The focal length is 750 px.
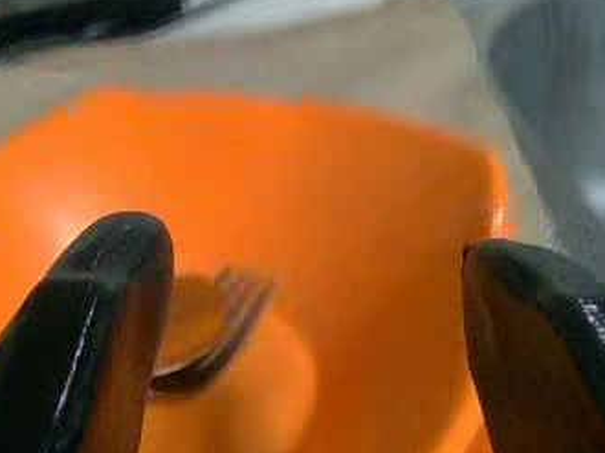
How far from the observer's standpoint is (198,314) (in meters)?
0.240

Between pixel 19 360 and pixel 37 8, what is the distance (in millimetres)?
467

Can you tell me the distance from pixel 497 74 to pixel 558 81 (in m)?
0.086

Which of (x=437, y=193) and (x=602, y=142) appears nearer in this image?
(x=437, y=193)

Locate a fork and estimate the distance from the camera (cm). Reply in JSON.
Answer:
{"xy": [228, 338], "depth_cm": 23.4}

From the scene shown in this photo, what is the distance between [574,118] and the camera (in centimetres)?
51.6

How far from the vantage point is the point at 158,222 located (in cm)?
10.4

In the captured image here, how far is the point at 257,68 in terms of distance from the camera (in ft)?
1.375

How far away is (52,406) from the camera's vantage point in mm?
62

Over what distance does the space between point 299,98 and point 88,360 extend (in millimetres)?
329

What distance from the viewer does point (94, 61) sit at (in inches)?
17.76

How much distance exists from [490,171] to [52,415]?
156 mm

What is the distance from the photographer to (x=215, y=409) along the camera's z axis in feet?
0.720

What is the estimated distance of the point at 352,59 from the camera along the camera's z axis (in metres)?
0.408

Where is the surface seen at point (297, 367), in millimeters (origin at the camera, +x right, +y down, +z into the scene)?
(-2, 43, 228)

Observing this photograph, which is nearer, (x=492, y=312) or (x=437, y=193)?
(x=492, y=312)

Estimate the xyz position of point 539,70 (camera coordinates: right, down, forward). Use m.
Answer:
(0.149, -0.098, 0.474)

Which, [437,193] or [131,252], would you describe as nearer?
[131,252]
